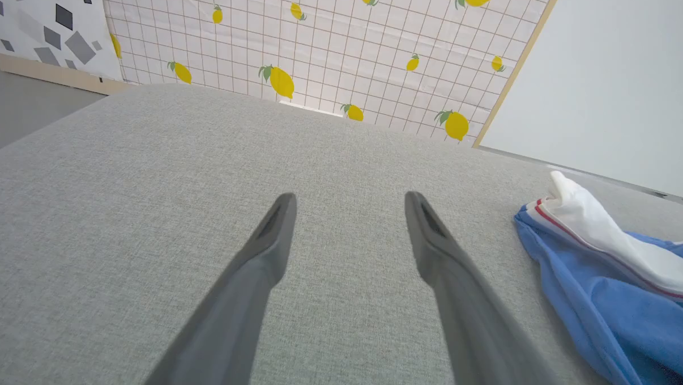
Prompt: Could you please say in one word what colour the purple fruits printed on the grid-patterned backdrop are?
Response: Yellow

Prompt: Straight-line distance, the point at (x=516, y=63) to the lemon-printed panel at (x=345, y=43)? Report lengths in cm.
Response: The distance is about 48.6 cm.

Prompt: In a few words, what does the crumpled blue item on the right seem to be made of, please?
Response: Soft cloth or fabric

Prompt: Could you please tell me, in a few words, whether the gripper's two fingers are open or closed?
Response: Open, with a gap between

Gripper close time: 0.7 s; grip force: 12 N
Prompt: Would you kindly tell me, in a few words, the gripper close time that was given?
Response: 0.7 s

